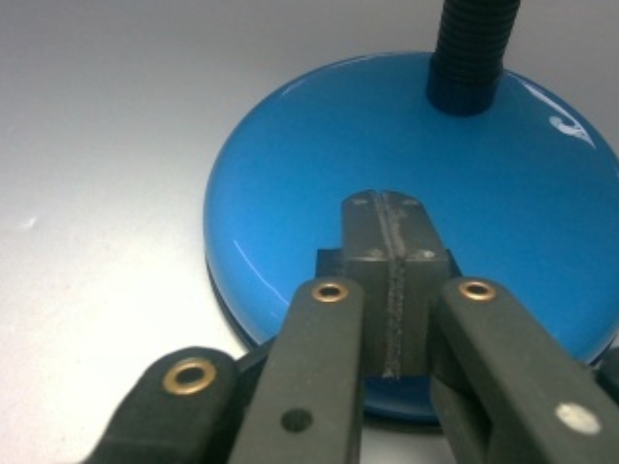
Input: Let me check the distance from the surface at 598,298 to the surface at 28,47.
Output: My estimate is 275 mm.
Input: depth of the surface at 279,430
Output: That's 48 mm.
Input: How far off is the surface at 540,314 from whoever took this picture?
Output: About 102 mm from the camera.
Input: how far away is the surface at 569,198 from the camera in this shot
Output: Roughly 120 mm.
